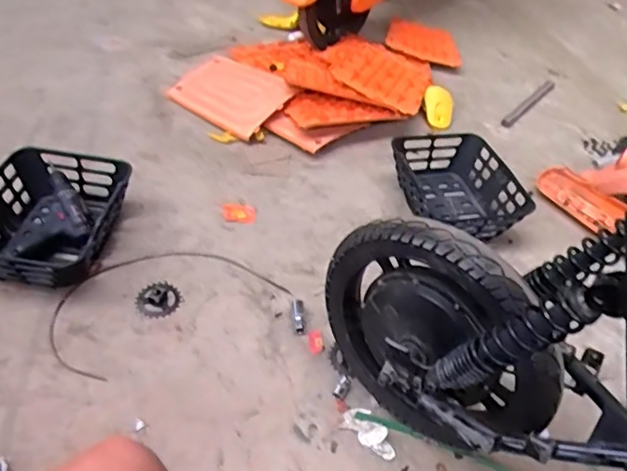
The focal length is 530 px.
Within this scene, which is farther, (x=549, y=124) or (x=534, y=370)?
(x=549, y=124)

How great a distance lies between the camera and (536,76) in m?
1.848

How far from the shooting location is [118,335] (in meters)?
0.981

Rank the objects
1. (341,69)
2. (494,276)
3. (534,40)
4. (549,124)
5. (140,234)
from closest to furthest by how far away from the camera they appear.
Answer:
1. (494,276)
2. (140,234)
3. (341,69)
4. (549,124)
5. (534,40)

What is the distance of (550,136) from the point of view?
162.0 cm

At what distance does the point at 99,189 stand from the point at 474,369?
0.929 m

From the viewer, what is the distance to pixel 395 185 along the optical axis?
1.383m

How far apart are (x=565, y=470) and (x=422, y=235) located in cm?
49.5

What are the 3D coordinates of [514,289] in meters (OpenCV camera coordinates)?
(0.248, 0.066, 0.657)

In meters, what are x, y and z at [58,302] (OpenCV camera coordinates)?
(-0.490, 0.128, 1.023)

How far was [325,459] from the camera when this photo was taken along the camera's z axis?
875mm

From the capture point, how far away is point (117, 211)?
1161 millimetres

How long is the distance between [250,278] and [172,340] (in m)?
0.200

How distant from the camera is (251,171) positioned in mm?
1353

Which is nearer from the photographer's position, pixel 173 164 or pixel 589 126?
pixel 173 164

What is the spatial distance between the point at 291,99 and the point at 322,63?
0.201 metres

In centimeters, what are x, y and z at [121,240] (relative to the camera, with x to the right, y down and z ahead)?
(-40.2, 1.1, 111.8)

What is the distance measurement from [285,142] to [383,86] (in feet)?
1.087

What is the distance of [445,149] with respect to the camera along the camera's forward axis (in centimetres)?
139.4

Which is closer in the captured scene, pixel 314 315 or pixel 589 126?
pixel 314 315

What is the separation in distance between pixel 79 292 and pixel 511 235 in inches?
37.77

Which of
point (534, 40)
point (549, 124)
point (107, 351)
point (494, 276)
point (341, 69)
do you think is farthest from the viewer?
point (534, 40)

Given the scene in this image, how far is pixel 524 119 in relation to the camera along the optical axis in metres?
1.659
